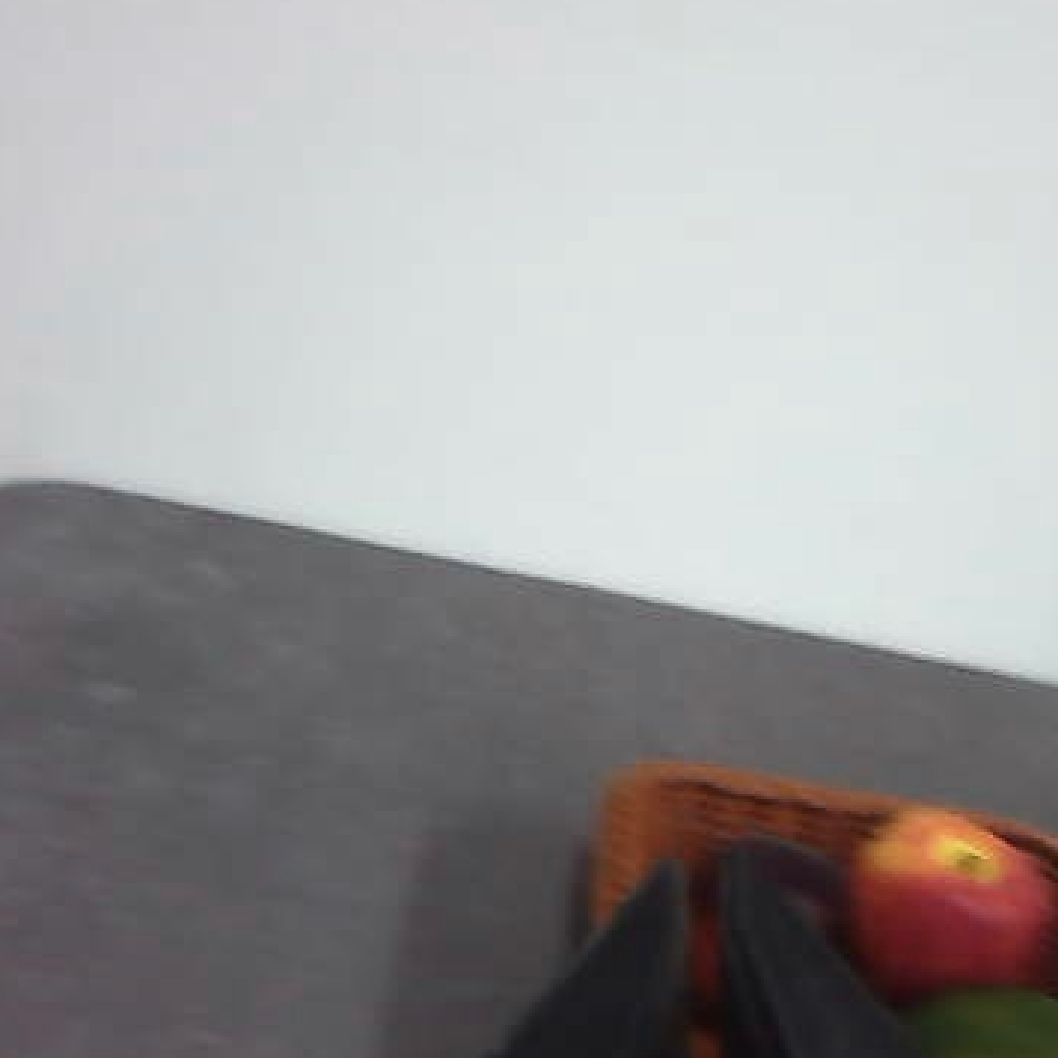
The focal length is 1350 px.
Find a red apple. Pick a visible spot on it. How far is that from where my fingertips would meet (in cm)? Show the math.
Where the fingertips would meet: pixel (717, 899), depth ≈ 12.3 cm
Red apple: pixel (952, 907), depth ≈ 44.9 cm
Ahead = object depth - fingertip depth = 44.9 - 12.3 = 32.6 cm
Right of the fingertips ≈ 8.1 cm
Down from the fingertips ≈ 8.1 cm
Total distance = √(ahead² + right² + down²) = √(32.6² + 8.1² + 8.1²) = 34.6 cm
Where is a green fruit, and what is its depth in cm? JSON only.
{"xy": [1023, 1050], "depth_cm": 41.0}
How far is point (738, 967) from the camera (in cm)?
10.2
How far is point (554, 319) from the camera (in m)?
0.724
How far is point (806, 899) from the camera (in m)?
0.445
